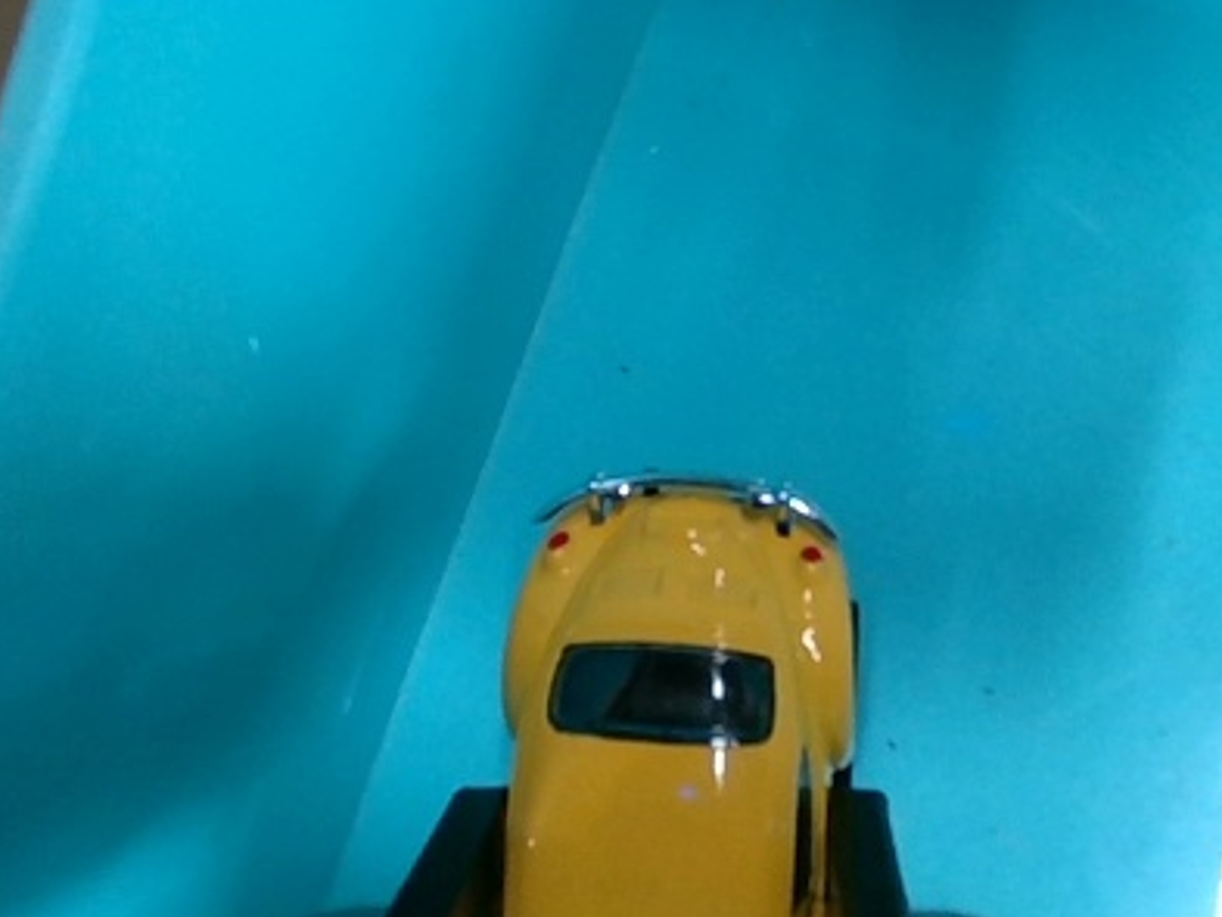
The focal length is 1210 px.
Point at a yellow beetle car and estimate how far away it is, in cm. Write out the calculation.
Pixel: (679, 654)
Endpoints: (507, 818), (824, 827)
Apparent span = sqrt((824 - 507)^2 + (827 - 818)^2) = 317 px
Actual span ≈ 3.8 cm
Depth = focal length * actual span / apparent span = 1210 * 3.8 / 317 = 14.5 cm
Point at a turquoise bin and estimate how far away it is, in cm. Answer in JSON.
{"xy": [1130, 132], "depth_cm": 17.8}
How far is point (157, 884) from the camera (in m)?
0.153
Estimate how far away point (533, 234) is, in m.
0.183
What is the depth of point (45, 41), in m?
0.095
